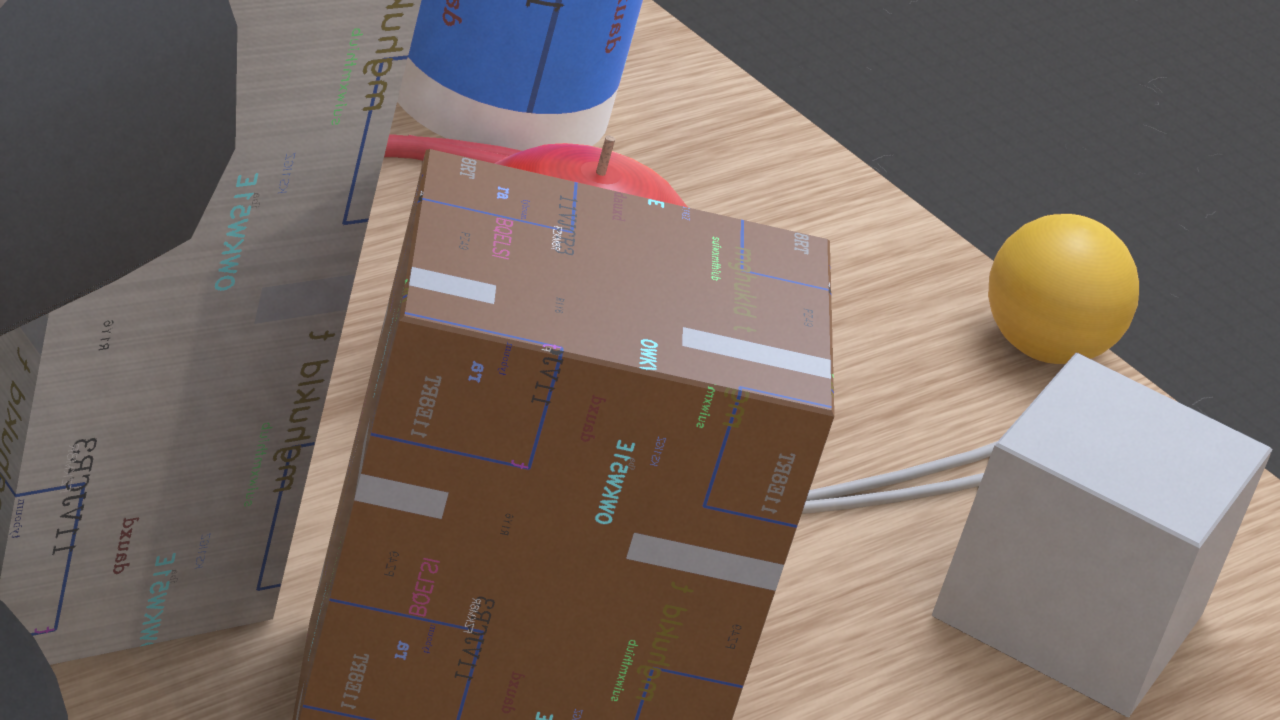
**Is the spot at (x=375, y=293) nearer than 570 mm to the camera or not? Return JSON.**
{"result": false}

**delta depth the ball at pixel (x=1063, y=288) vs the spot at (x=589, y=594), in mm? Return JSON.**
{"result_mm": 231}

**Of the box at pixel (x=571, y=458) and the spot at (x=1059, y=406), which sits deeper in the scene? Return JSON.**
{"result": "spot at (x=1059, y=406)"}

**So how far is the box at pixel (x=571, y=458) from the cube at pixel (x=1100, y=532), in mm? Return JSON.**
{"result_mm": 183}

**between the cube at pixel (x=1100, y=532) and the spot at (x=626, y=391) which is further from camera
Return JSON.**
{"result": "cube at pixel (x=1100, y=532)"}

